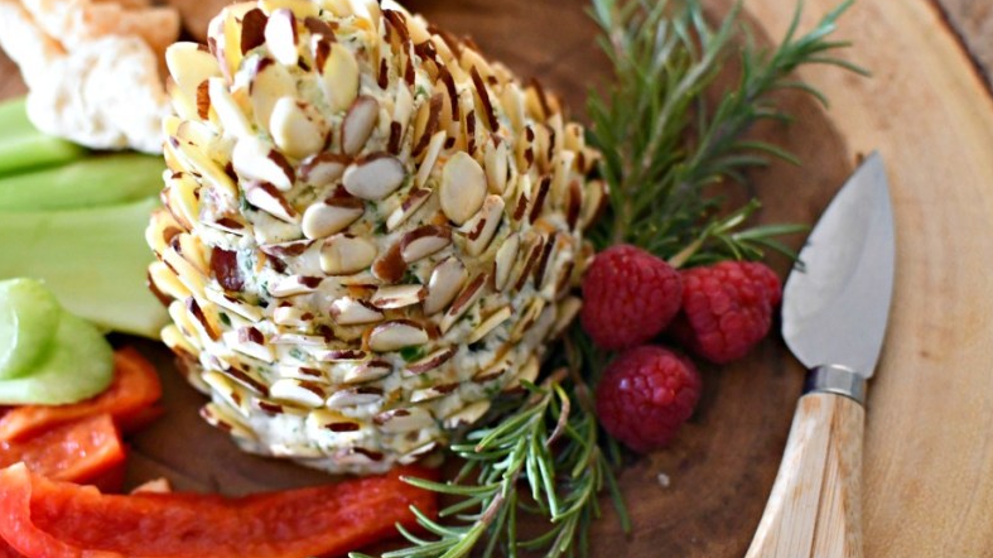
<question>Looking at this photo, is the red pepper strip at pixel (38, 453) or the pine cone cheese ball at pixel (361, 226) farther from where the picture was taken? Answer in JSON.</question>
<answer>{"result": "red pepper strip"}</answer>
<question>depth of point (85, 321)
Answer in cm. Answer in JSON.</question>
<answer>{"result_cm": 36.7}</answer>
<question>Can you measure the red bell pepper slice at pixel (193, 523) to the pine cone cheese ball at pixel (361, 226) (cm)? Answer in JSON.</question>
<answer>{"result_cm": 7.7}</answer>
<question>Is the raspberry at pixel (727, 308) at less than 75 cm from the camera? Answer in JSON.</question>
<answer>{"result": true}</answer>
